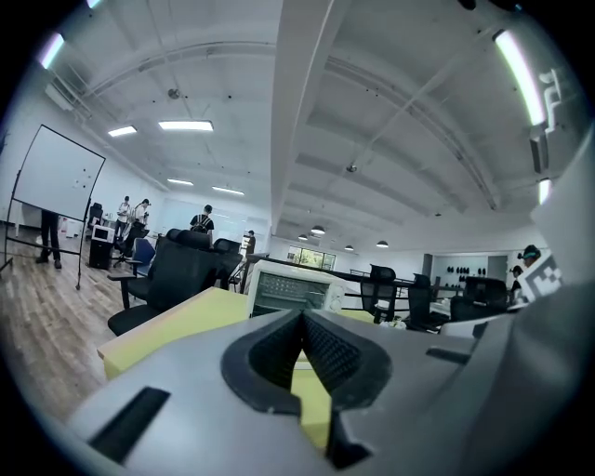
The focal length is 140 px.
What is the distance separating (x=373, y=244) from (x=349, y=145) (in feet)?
15.320

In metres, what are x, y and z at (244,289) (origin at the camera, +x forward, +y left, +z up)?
(1.363, 0.566, -0.514)

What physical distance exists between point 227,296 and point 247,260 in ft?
2.022

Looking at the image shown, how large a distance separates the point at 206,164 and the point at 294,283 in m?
5.363

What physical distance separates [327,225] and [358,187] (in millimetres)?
2295

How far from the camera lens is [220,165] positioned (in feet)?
13.486

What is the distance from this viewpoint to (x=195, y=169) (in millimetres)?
4291

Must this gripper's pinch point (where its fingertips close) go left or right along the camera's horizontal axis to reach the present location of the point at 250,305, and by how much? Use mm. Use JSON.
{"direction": "left", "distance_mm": 216}

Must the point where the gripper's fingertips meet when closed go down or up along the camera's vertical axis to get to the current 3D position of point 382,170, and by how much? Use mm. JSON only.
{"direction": "up", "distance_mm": 1883}

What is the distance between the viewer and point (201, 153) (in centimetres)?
348.7

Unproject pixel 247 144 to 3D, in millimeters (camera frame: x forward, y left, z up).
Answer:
(3163, 1360, 2524)

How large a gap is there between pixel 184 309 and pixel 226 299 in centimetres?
27.8

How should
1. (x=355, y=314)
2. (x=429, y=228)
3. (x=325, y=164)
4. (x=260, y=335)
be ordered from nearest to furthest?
(x=260, y=335), (x=355, y=314), (x=325, y=164), (x=429, y=228)

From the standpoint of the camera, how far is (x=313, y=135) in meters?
2.624

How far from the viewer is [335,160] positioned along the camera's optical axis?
3276 millimetres

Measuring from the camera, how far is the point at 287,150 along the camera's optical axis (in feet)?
4.700

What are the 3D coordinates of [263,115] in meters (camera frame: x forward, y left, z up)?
(2.300, 0.742, 2.581)

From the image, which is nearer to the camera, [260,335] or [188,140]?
[260,335]

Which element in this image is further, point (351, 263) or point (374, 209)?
point (351, 263)

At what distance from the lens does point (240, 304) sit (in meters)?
0.749

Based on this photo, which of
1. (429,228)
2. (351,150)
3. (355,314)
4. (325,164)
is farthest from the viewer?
(429,228)

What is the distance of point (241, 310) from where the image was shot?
667 mm

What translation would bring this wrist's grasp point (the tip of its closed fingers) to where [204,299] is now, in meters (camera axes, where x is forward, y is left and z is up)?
(0.552, 0.539, -0.279)

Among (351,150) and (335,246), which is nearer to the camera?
(351,150)

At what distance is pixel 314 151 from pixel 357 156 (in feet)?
3.434

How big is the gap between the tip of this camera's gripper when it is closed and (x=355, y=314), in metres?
1.080

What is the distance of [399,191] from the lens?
3702mm
